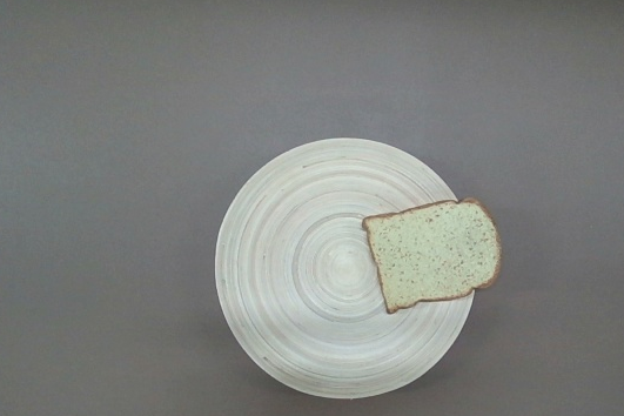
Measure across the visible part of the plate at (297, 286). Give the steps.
True size ≈ 29.9 cm
Edges: (319, 142), (362, 397)
Apparent size = sqrt((362 - 319)^2 + (397 - 142)^2) = 259 px
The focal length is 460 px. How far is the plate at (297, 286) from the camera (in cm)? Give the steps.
Depth = focal length * true size / apparent size = 460 * 29.9 / 259 = 53.1 cm
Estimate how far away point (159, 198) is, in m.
0.54
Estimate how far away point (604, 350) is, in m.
0.57
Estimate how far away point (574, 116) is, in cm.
53.9
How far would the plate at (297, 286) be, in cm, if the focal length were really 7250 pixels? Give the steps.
Depth = focal length * true size / apparent size = 7250 * 29.9 / 259 = 837.0 cm
